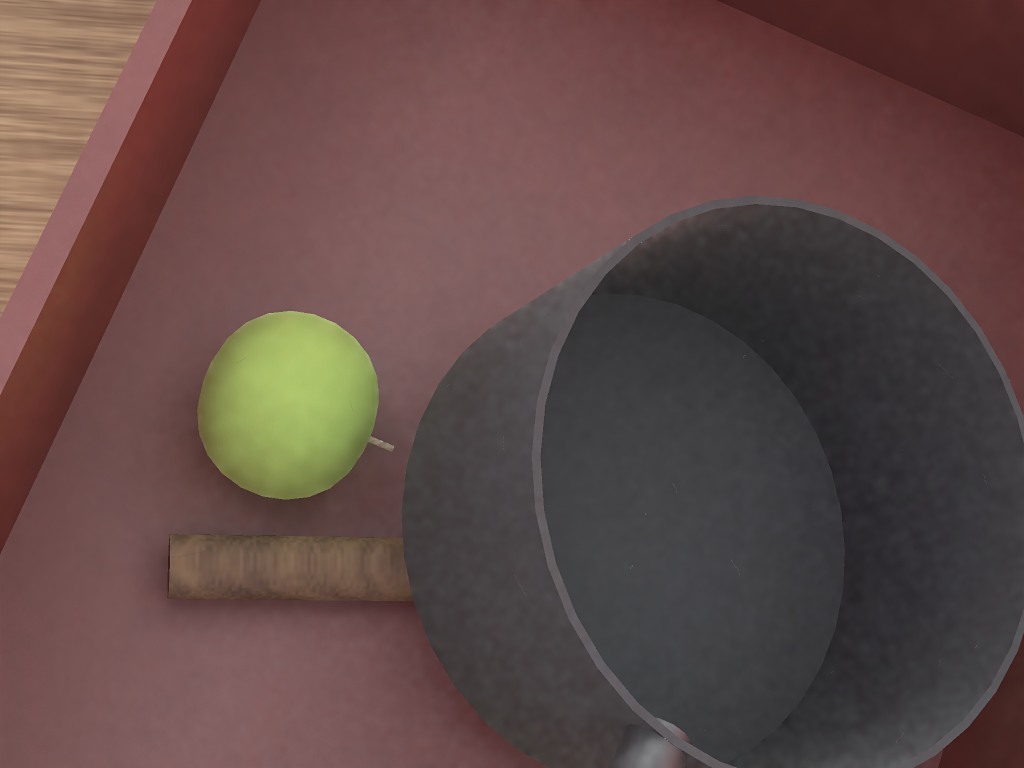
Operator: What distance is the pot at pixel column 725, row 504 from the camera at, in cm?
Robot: 75.2 cm
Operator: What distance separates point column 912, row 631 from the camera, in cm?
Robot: 71.5 cm
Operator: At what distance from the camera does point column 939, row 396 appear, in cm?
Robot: 71.1 cm
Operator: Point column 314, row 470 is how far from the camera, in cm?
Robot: 70.9 cm
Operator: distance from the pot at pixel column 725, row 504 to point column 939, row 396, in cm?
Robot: 9.6 cm
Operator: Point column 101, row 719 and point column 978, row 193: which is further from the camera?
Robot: point column 978, row 193
